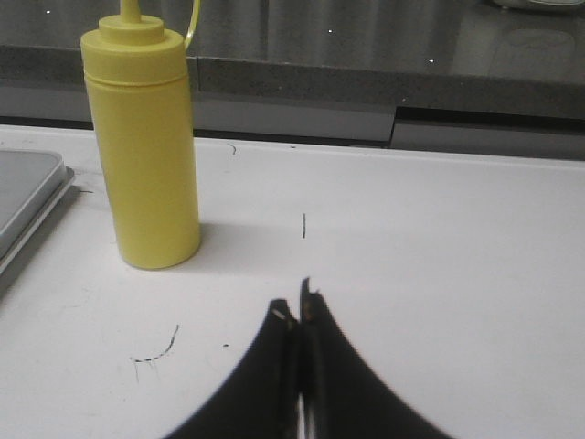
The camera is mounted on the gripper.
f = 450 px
From the surface at [461, 284] to the bottle @ [144, 147] it is 25 cm.
For the bottle @ [144, 147] versus the surface at [40, 262], the deeper object is the surface at [40, 262].
As far as I can tell, the surface at [168, 221] is 32 cm from the camera.
Along the camera's viewing axis, the surface at [461, 284] is 35 cm out.
